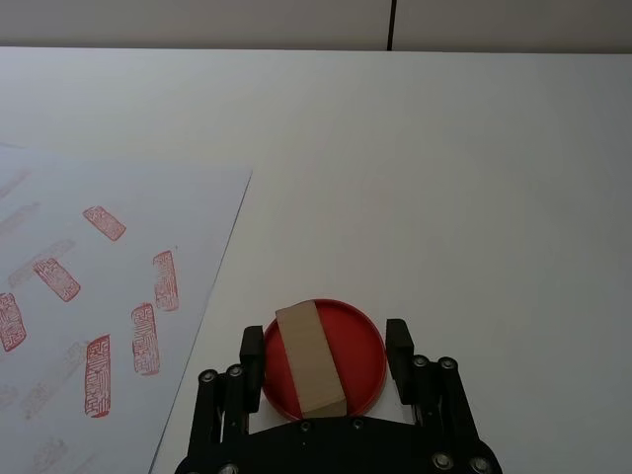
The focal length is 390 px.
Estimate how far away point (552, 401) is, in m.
0.190
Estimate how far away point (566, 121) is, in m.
0.318
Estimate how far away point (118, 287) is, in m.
0.228
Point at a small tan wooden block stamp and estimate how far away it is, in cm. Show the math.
Position in the image: (308, 358)
Edge pixels: (289, 367), (331, 356)
Size in pixels = √((331 − 289)² + (367 − 356)²) = 43 px
True size ≈ 1.9 cm
Distance from the camera = focal length × true size / size in pixels = 390 × 1.9 / 43 = 17.2 cm
